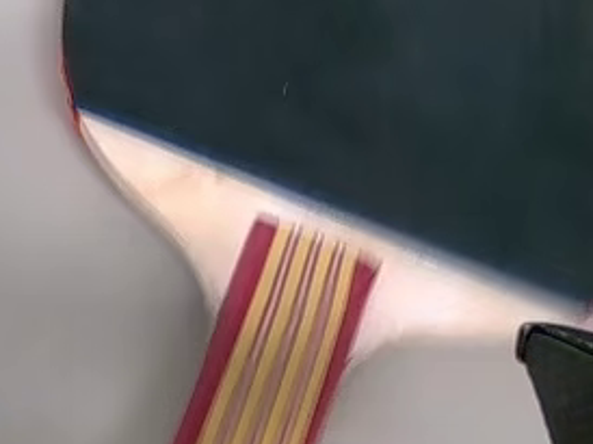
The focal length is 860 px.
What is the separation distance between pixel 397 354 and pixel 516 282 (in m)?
0.033

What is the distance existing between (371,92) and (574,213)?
0.175 feet

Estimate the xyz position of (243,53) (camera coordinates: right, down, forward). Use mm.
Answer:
(-13, -39, 201)

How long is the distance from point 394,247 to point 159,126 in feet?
0.191

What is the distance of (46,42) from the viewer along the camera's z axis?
0.193 meters

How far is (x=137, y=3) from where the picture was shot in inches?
7.78

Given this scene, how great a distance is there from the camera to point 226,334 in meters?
0.164

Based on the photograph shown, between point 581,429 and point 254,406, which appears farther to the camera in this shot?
point 254,406

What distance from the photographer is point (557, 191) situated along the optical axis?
20.7 cm

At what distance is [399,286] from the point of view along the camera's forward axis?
0.191m

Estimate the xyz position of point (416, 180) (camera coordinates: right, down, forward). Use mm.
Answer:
(26, -9, 201)

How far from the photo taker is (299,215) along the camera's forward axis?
0.190 m

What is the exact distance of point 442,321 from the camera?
18.9cm

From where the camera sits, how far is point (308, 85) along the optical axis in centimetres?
20.2

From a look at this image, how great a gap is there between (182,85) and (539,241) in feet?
0.286

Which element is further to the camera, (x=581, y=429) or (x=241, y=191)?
(x=241, y=191)

